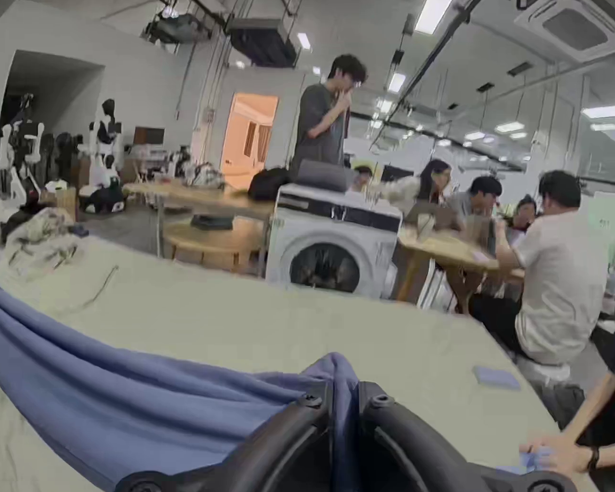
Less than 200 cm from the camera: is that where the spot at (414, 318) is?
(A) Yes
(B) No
(A) Yes
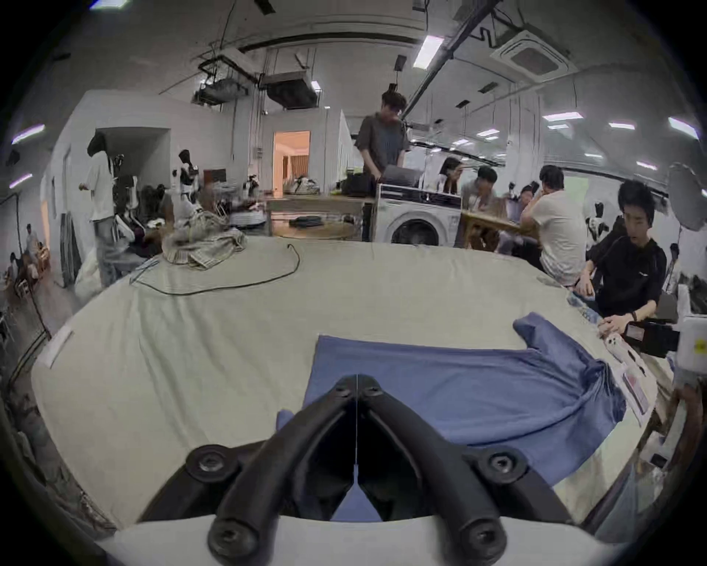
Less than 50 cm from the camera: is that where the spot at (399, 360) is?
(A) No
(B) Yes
(B) Yes
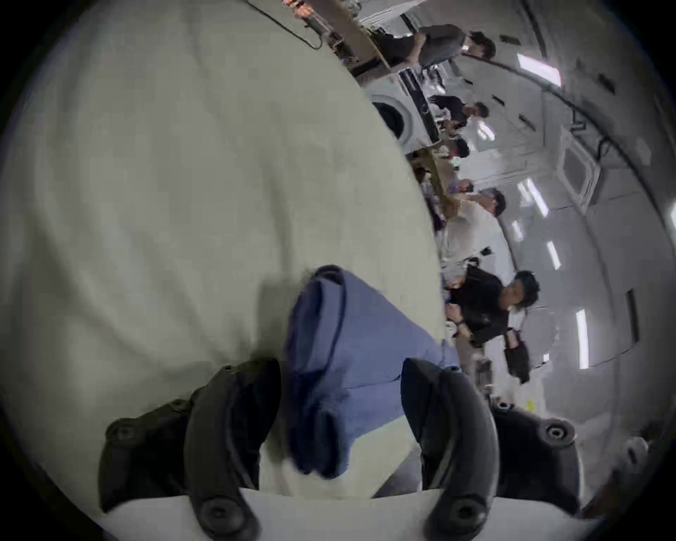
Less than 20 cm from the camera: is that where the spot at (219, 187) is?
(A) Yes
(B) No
(A) Yes
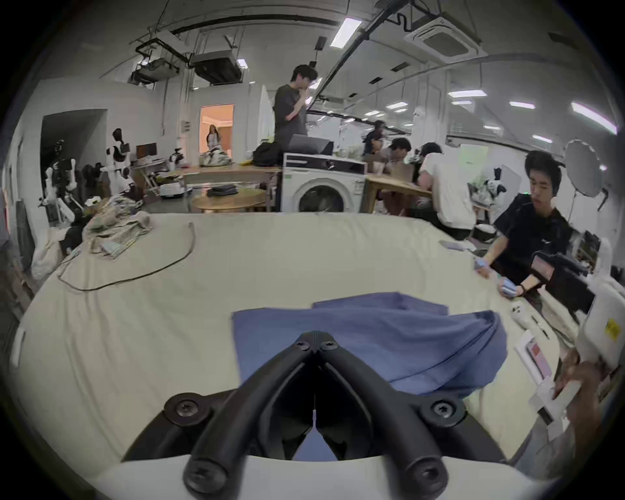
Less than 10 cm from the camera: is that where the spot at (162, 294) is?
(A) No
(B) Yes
(A) No
